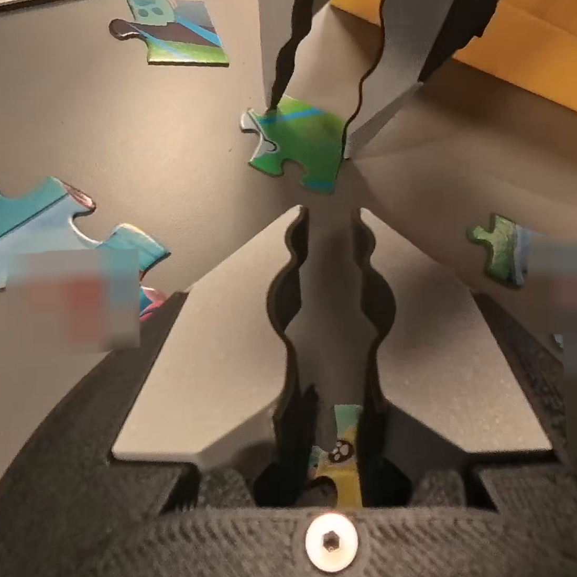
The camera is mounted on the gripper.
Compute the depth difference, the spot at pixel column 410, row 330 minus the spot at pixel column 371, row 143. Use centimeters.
Around -14.9 cm
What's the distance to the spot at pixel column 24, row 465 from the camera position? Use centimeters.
Around 6.9 cm
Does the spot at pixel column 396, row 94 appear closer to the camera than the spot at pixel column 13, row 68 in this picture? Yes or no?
Yes
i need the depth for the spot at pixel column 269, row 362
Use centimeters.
Around 8.1 cm
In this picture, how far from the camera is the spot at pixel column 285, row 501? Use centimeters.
Around 14.7 cm
